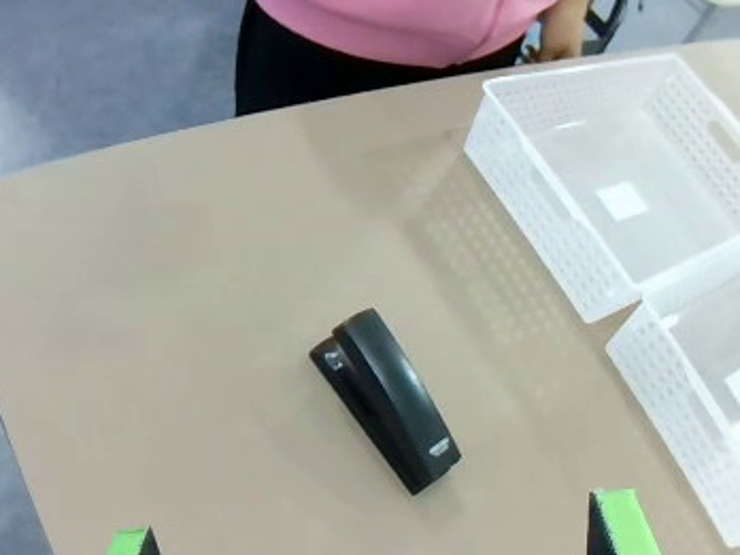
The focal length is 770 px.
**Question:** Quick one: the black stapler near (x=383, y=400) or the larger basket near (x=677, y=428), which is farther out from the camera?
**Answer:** larger basket

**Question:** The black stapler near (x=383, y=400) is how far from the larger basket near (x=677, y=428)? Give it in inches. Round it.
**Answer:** 10

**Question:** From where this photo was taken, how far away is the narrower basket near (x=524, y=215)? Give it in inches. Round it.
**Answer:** 24

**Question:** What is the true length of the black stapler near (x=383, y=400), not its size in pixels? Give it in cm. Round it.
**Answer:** 11

